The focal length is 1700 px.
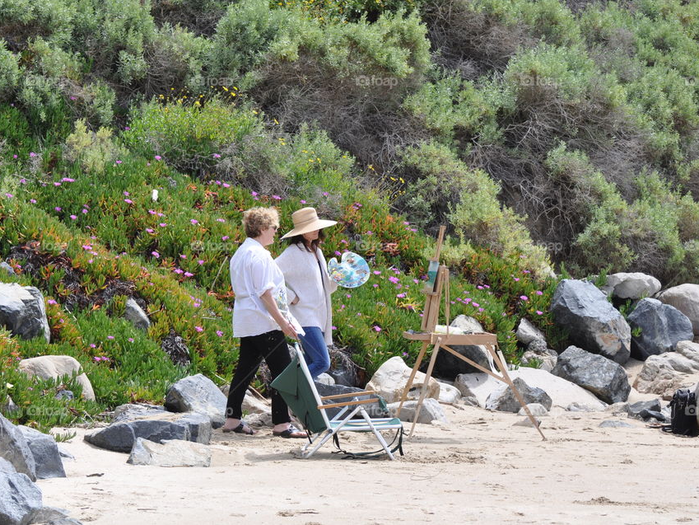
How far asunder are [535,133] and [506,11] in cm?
464

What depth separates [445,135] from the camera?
27.4 m

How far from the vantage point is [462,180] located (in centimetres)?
2586

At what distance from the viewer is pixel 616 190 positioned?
29.8 m

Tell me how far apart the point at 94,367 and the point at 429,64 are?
16326 mm

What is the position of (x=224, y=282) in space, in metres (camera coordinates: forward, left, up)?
(18.65, 1.37, -0.22)

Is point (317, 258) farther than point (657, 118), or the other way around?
point (657, 118)

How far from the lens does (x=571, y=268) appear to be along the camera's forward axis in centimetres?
2751

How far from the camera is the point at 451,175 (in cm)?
2597

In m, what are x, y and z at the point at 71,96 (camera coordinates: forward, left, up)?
(22.77, 3.72, 2.22)

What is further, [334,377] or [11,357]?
[334,377]

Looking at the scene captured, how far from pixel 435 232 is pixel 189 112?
195 inches

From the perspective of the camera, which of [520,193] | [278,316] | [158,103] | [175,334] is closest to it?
[278,316]

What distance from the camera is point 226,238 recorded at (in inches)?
764

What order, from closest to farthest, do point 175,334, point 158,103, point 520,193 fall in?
point 175,334, point 158,103, point 520,193

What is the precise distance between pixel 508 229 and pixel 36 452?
16302 mm

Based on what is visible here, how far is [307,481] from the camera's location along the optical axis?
9.69 metres

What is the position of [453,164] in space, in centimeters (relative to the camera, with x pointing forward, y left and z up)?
(2607, -159, 150)

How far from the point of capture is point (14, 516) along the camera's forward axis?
272 inches

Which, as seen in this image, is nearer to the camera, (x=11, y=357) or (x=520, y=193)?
(x=11, y=357)

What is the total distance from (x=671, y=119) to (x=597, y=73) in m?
2.76

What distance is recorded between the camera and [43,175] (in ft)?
63.8

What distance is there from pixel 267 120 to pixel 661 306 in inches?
254
